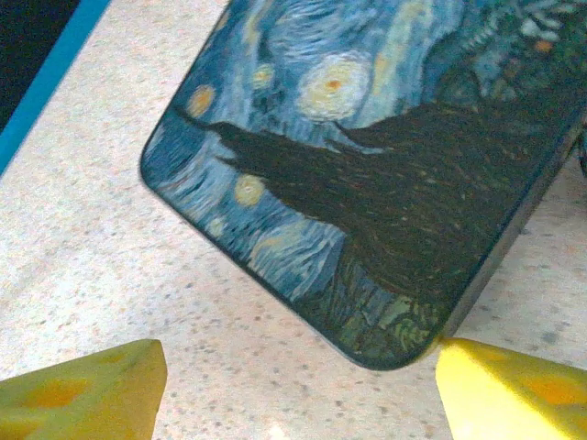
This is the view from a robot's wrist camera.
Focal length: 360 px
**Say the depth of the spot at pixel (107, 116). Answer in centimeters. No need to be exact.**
Close to 31 cm.

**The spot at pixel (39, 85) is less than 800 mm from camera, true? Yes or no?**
Yes.

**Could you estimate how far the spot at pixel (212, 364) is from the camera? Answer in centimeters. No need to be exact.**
The camera is 19 cm from the spot at pixel (212, 364).

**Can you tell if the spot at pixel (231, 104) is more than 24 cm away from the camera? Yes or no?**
No.

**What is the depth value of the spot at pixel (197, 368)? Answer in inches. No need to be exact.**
I'd say 8 in.

